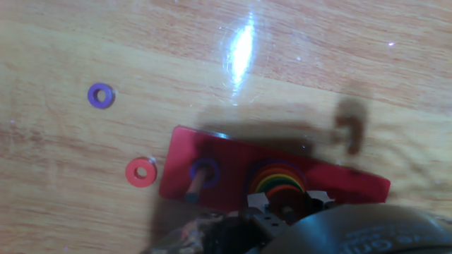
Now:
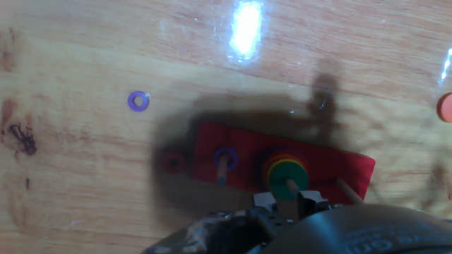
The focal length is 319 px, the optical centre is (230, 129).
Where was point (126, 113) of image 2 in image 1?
[87, 110]
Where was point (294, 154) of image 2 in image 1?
[290, 169]
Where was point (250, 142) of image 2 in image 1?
[236, 153]
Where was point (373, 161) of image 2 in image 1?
[388, 181]
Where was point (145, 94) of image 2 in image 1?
[110, 88]
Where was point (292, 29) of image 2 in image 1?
[291, 17]
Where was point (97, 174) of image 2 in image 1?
[48, 184]
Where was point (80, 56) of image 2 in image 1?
[36, 40]
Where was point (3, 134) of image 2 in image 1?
out of view
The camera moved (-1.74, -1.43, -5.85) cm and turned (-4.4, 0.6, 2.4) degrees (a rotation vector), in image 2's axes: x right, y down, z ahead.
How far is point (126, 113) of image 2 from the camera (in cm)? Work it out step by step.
Same point in image 1: (87, 110)
Lens distortion: small
Corrected for the turn = (87, 110) rotated by (4.4, -0.6, -2.4) degrees = (81, 91)
Disparity in x = 81 - 126 = -45 px
Pixels from centre = 81 - 230 = -149 px
Depth = (focal length · move right - pixels from centre · move ahead) / disparity = (319 · (-1.74) - (-149) · (-5.85)) / (-45) = (-555.06 - 871.65) / (-45) = -1426.71 / (-45) = 31.7 cm
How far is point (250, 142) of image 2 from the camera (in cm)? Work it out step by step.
Same point in image 1: (236, 153)
Lens distortion: small
Corrected for the turn = (236, 153) rotated by (4.4, -0.6, -2.4) degrees = (233, 128)
Disparity in x = 233 - 250 = -17 px
Pixels from centre = 233 - 230 = 3 px
Depth = (focal length · move right - pixels from centre · move ahead) / disparity = (319 · (-1.74) - 3 · (-5.85)) / (-17) = (-555.06 - (-17.55)) / (-17) = -537.51 / (-17) = 31.6 cm
